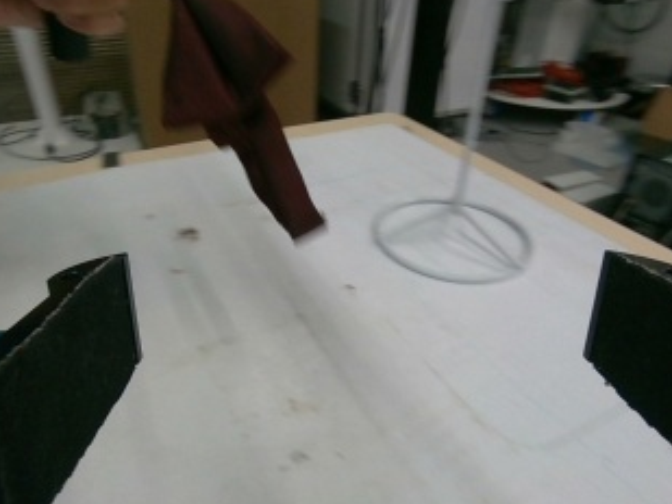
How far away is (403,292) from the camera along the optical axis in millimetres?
360

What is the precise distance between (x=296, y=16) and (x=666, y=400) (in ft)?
6.079

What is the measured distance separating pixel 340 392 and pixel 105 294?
216 mm

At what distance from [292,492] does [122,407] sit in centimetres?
10.9

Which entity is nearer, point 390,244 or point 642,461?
point 642,461

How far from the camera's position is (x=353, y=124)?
26.99 inches

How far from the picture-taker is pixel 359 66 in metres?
2.012

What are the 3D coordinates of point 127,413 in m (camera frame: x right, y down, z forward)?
(-0.116, 0.090, 0.256)

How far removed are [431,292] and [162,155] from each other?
1.278ft

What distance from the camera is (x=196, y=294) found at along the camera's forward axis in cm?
34.7

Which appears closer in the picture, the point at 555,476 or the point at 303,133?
the point at 555,476

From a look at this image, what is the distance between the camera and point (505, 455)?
0.249 metres

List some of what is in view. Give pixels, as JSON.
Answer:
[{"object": "dangling bow tie", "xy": [231, 90]}]

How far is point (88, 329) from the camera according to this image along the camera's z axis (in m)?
0.072

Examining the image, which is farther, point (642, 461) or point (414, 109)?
point (414, 109)

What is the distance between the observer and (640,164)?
56.59 inches

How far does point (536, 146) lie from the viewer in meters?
2.597

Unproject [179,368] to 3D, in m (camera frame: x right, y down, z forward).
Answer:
(-0.097, 0.072, 0.286)
